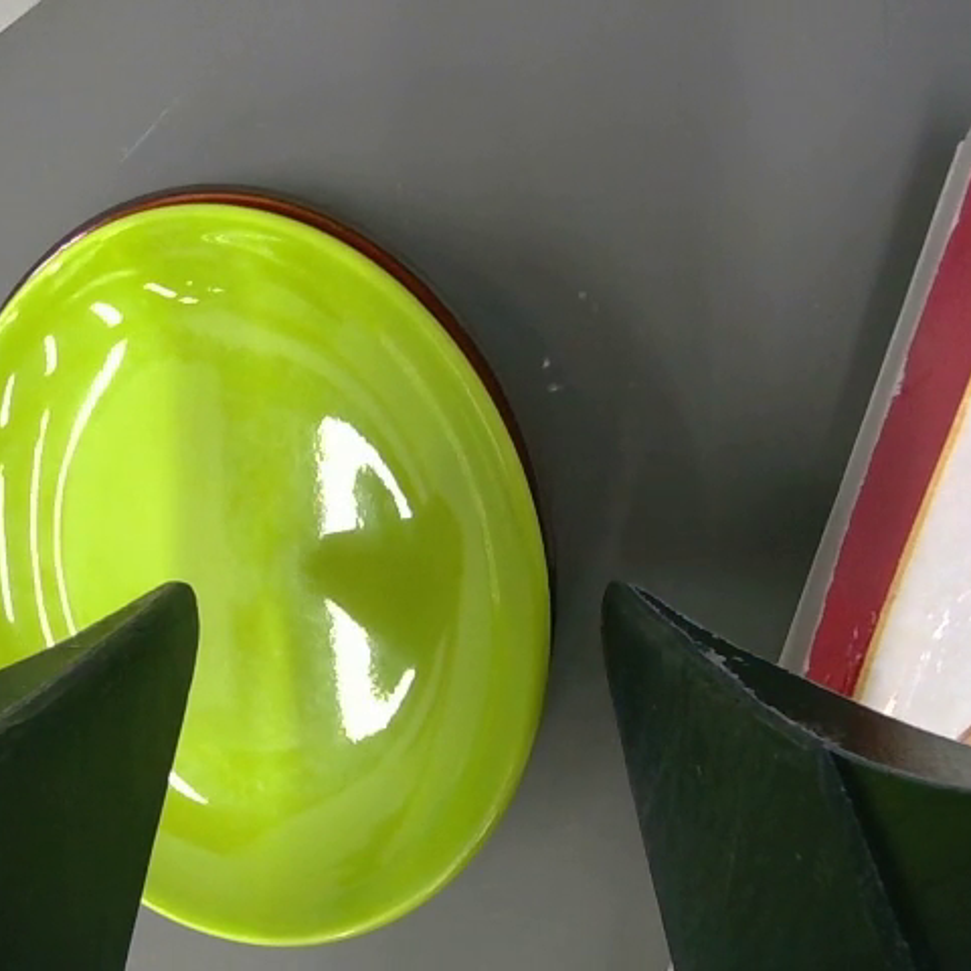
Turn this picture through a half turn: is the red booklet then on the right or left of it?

Left.

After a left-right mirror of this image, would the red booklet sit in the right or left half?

Left.

